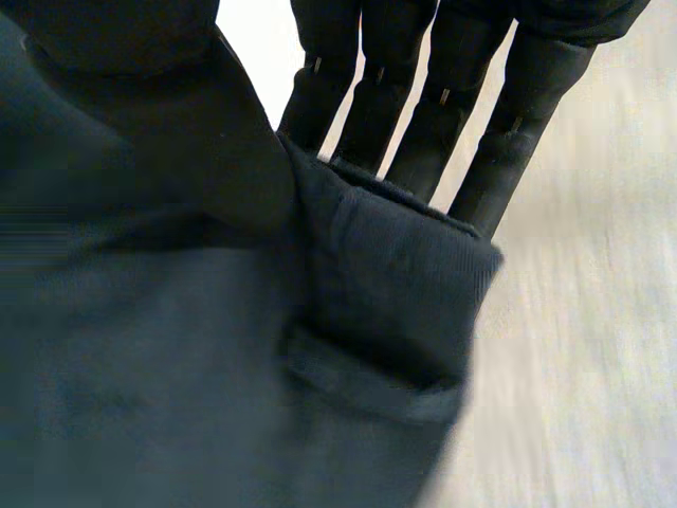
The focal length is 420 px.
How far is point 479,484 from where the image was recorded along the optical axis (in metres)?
0.54

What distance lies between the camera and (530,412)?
0.55 m

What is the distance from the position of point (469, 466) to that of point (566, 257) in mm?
313

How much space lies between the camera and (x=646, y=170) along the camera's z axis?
56.9cm

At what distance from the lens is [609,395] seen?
0.52m

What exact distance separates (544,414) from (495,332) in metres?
0.12

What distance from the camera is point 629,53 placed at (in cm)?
61.0

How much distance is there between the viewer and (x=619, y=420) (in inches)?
20.25

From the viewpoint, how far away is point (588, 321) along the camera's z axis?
0.55 m

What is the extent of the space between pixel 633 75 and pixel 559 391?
0.47m

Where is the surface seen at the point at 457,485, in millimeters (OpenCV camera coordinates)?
(164, 313, 551)

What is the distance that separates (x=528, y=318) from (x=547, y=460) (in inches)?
7.14

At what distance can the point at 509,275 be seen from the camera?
59.2 centimetres

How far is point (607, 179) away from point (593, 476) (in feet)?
1.28

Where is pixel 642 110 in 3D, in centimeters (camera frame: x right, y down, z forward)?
(43.8, -19.9, 58.7)

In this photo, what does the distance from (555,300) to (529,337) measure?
62 millimetres

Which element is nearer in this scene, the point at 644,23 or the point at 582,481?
the point at 582,481

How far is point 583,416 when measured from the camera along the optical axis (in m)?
0.53

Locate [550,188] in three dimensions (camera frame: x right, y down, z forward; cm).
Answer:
(31.3, -8.9, 60.1)
